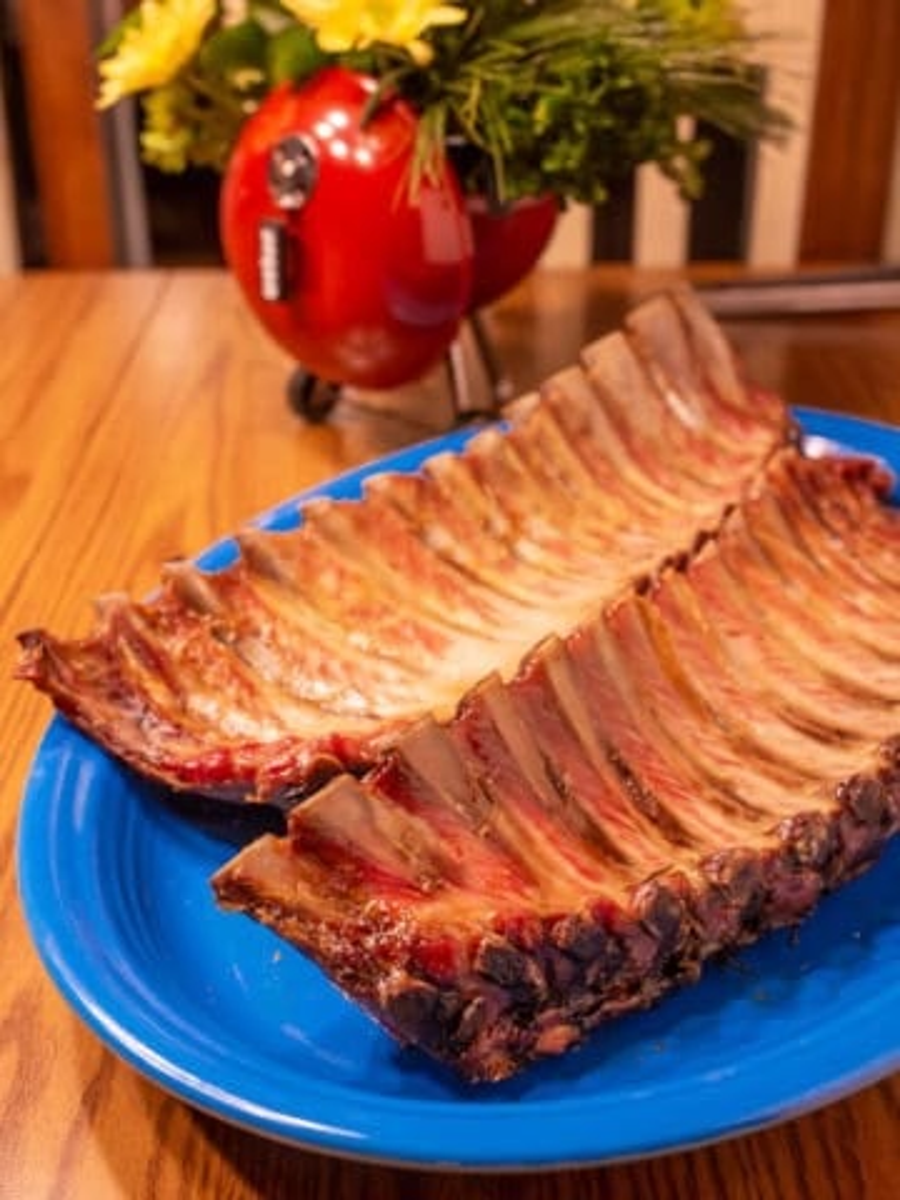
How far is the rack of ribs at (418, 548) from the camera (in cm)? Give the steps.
Edge pixels: (106, 748), (764, 396)
Physical size ≈ 22.7 cm
Size in the image = √((764 - 106)² + (748 - 396)²) = 746 px
Focal length ≈ 1160 px
Distance from the camera = focal length × physical size / size in the image = 1160 × 22.7 / 746 = 35.3 cm
